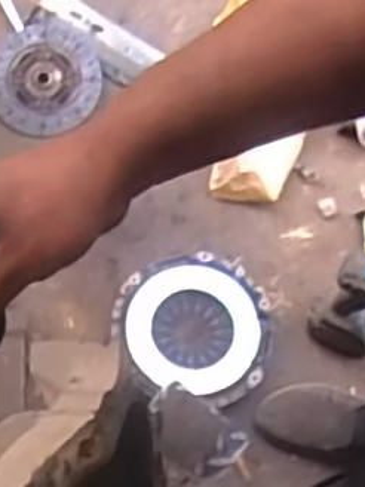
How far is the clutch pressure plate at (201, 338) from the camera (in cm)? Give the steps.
Edges: (112, 328), (271, 328)
Actual size ≈ 25.8 cm
Size in pixels = 271 - 112 = 159 px
Focal length ≈ 850 px
Distance = focal length × actual size / size in pixels = 850 × 25.8 / 159 = 137.9 cm
